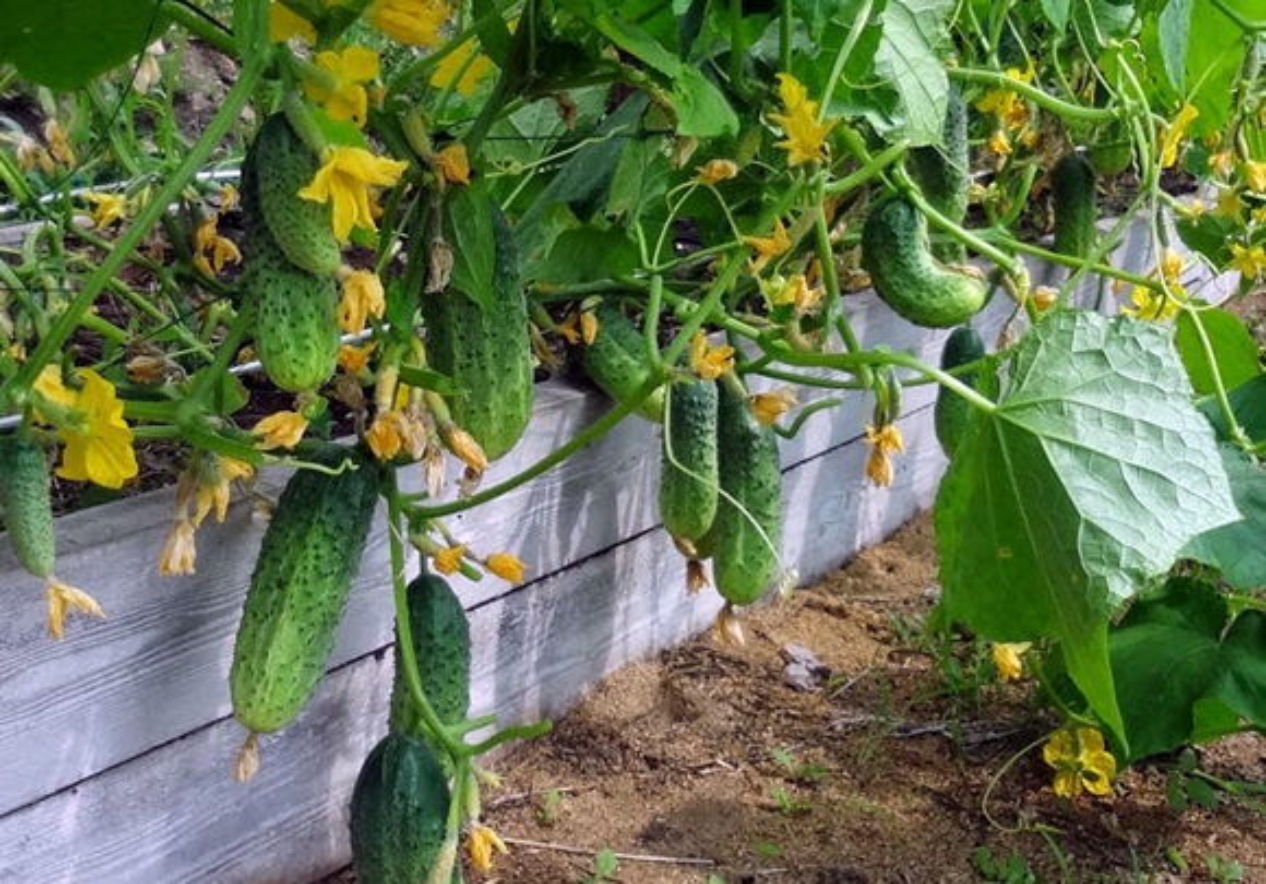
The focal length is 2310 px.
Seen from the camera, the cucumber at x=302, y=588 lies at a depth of 37 inches.
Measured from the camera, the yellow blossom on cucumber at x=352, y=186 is 30 inches away.
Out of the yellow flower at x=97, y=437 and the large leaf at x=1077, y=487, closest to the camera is the yellow flower.
